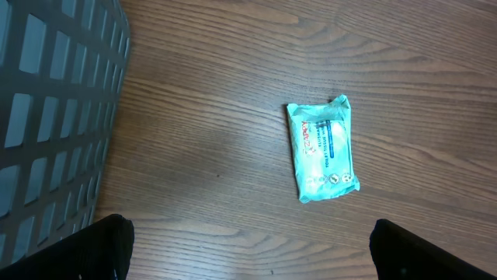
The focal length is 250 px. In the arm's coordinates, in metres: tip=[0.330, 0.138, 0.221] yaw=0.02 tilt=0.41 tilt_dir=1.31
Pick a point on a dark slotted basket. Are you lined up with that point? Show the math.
Dark slotted basket: at (53, 117)
Going straight down, the gripper lands at: (227, 155)
Gap right in the picture ≈ -0.109 m
Gap up in the picture ≈ 0.044 m
Picture right, in the arm's axes = (cos(yaw), sin(yaw)) = (cos(0.02), sin(0.02)) = (1.000, 0.020)
Picture up, in the arm's axes = (-sin(yaw), cos(yaw)) = (-0.020, 1.000)
Move = gap right · picture right + gap up · picture up = -0.109 · (1.000, 0.020) + 0.044 · (-0.020, 1.000) = (-0.110, 0.042) m
Goal = tip + move = (0.330, 0.138) + (-0.110, 0.042) = (0.220, 0.180) m
Length of the move = √((-0.110)² + 0.042²) = 0.118 m
Lined up (within 0.02 m)? 0.118 ≥ 0.02, so no
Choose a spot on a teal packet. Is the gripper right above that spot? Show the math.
Teal packet: at (322, 152)
Going straight down, the gripper lands at: (227, 155)
Gap right in the picture ≈ 0.115 m
Gap up in the picture ≈ 0.007 m
Picture right, in the arm's axes = (cos(yaw), sin(yaw)) = (cos(0.02), sin(0.02)) = (1.000, 0.020)
Picture up, in the arm's axes = (-sin(yaw), cos(yaw)) = (-0.020, 1.000)
Move = gap right · picture right + gap up · picture up = 0.115 · (1.000, 0.020) + 0.007 · (-0.020, 1.000) = (0.115, 0.009) m
Goal = tip + move = (0.330, 0.138) + (0.115, 0.009) = (0.445, 0.147) m
Length of the move = √(0.115² + 0.009²) = 0.115 m
Lined up (within 0.02 m)? 0.115 ≥ 0.02, so no
